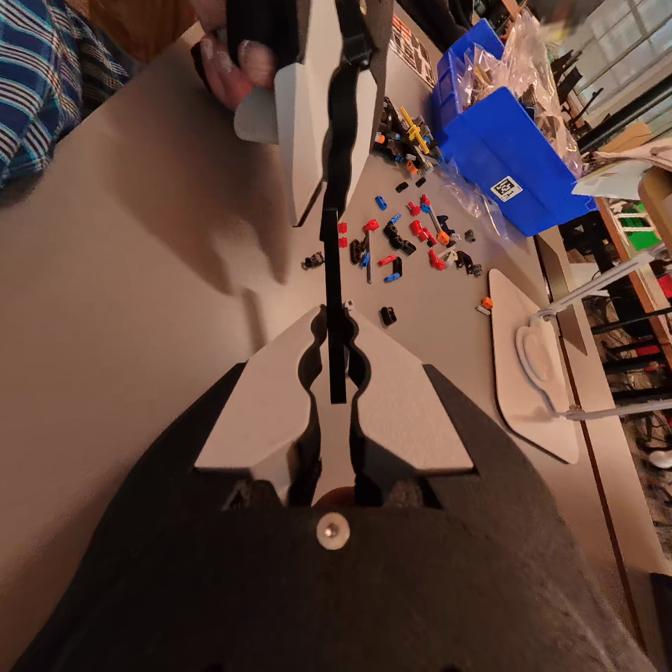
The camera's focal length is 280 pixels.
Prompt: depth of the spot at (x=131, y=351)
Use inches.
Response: 5.1 inches

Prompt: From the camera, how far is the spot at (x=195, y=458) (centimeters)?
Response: 6.5 centimeters

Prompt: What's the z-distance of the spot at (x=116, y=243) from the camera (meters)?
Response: 0.141 meters

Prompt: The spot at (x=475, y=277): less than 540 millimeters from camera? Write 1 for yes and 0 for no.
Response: 1

